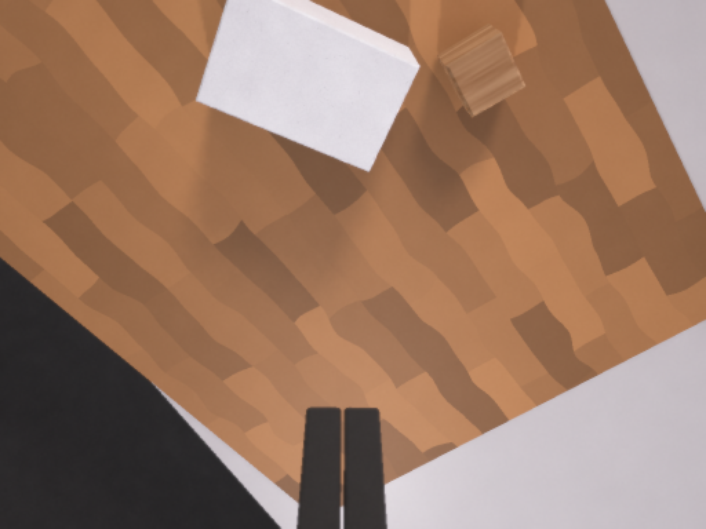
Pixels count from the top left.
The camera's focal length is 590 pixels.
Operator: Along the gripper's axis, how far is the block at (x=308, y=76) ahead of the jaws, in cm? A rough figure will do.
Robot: 12 centimetres.
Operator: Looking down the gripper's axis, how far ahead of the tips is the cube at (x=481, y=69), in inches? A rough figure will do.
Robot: 5 inches.
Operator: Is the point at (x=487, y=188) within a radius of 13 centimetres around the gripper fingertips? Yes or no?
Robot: No.
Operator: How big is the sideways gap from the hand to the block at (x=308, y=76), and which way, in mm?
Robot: Left by 14 millimetres.
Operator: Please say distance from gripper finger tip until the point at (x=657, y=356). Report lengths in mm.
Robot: 276 millimetres.
